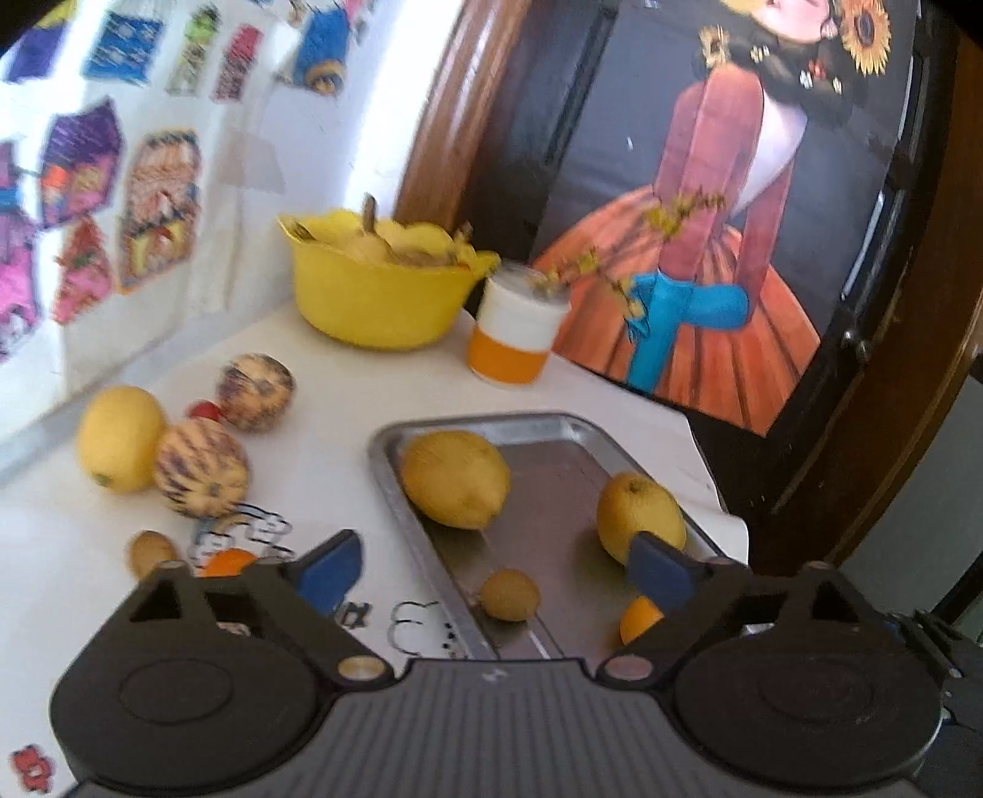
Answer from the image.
[INFO] larger camera distance the metal tray or the orange: The metal tray.
[INFO] breadth of the white-orange cup: 78 mm.
[INFO] nearer of the white-orange cup and the brown kiwi located at (510, 595): The brown kiwi.
[INFO] length of the white-orange cup: 112 mm.
[INFO] the yellow bowl/the small kiwi located at (150, 552) closer to camera: The small kiwi.
[INFO] camera depth of the yellow fruit: 170 mm.
